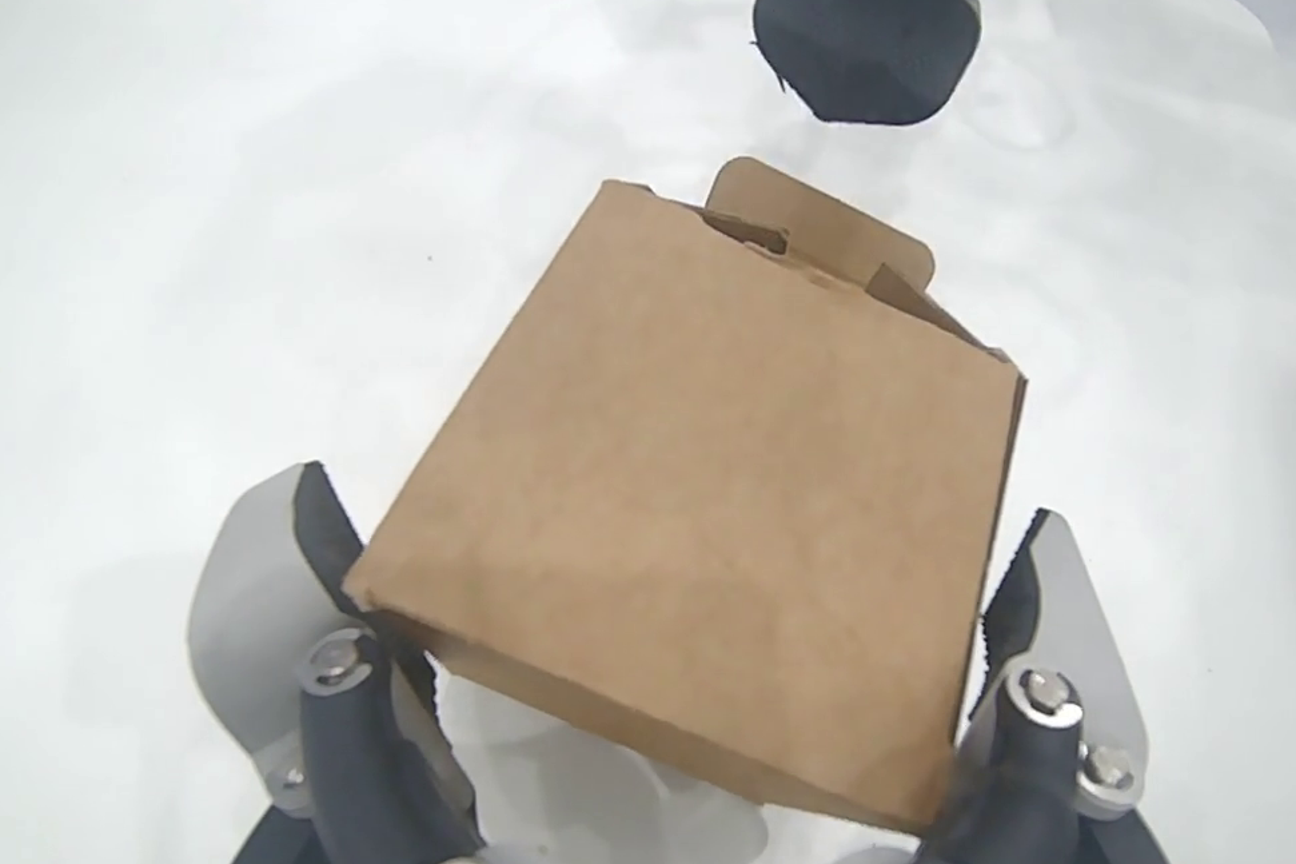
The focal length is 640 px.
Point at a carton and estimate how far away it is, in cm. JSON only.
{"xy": [704, 516], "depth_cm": 9.3}
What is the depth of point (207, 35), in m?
0.208
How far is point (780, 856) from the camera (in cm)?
14.5
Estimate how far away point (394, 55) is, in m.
0.220
